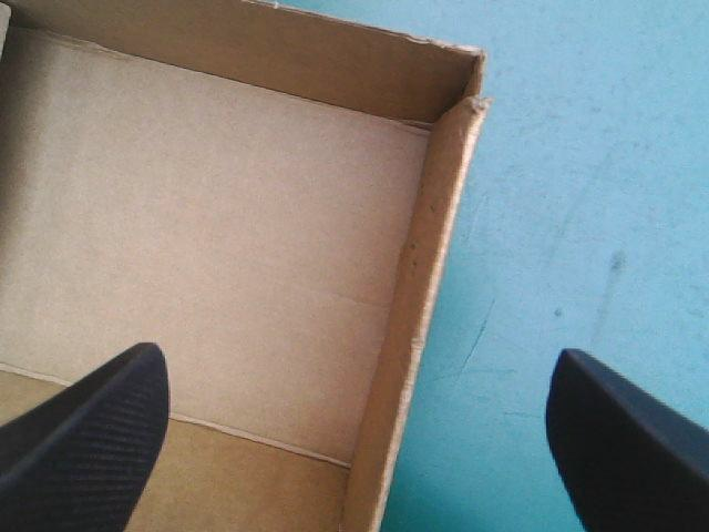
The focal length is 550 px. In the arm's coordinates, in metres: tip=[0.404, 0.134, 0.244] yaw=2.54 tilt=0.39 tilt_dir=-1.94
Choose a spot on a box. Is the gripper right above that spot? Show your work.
Box: pixel (233, 174)
Where the gripper would land: (383, 309)
Error right in the image ~ -0.077 m
Error up in the image ~ 0.067 m
Image right, in the arm's axes = (cos(yaw), sin(yaw)) = (cos(2.54), sin(2.54)) = (-0.824, 0.566)
Image up, in the arm's axes = (-sin(yaw), cos(yaw)) = (-0.566, -0.824)
Move = error right * image right + error up * image up = -0.077 * (-0.824, 0.566) + 0.067 * (-0.566, -0.824) = (0.026, -0.099) m
New position = tip + move = (0.404, 0.134) + (0.026, -0.099) = (0.430, 0.035) m
Distance to move = sqrt(0.026**2 + (-0.099)**2) = 0.102 m
Lined up (within 0.02 m)? 0.102 >= 0.02, so no
